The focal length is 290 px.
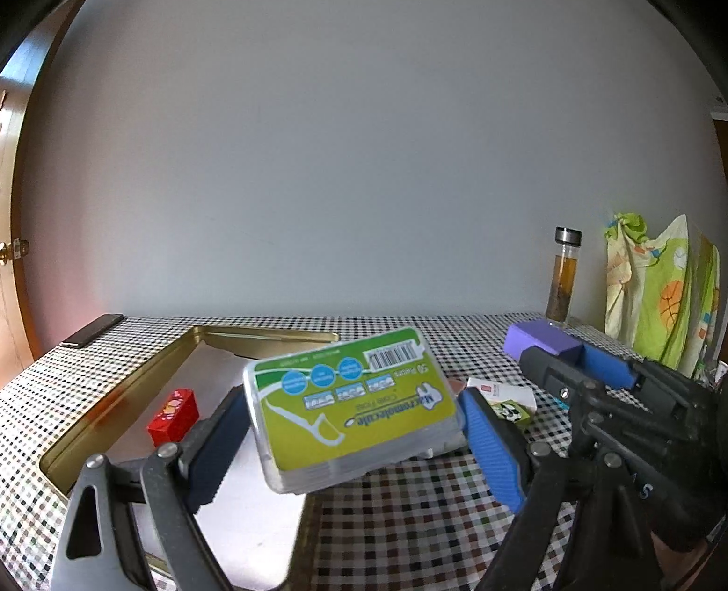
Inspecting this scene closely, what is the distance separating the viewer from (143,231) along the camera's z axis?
0.45m

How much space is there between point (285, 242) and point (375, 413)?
44.7cm

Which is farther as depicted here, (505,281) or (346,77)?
(505,281)

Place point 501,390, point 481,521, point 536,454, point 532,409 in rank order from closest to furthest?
1. point 536,454
2. point 481,521
3. point 532,409
4. point 501,390

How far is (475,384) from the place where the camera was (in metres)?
0.27

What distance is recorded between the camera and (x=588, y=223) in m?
0.55

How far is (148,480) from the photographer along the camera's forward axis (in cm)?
4.6

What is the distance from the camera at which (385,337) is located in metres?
0.12

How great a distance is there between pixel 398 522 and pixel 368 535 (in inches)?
0.86

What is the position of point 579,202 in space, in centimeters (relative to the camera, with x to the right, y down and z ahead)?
(54.1, -24.1, 53.8)

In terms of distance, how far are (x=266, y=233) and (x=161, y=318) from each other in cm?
27.5

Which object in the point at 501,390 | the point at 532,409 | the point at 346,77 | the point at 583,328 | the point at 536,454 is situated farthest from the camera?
the point at 583,328

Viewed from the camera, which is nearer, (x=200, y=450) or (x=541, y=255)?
(x=200, y=450)

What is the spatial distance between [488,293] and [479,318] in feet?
0.19

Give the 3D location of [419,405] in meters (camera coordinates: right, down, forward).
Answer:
(0.021, 0.040, 0.097)

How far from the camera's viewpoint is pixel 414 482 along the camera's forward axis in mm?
177

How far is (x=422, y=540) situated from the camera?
12.7 centimetres

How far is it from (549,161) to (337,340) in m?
0.62

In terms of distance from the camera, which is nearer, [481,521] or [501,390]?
[481,521]

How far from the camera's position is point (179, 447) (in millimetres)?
64

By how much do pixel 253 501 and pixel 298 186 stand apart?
46.6cm

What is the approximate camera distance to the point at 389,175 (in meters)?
0.48

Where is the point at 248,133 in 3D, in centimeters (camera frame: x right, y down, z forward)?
(-20.6, -29.8, 43.0)
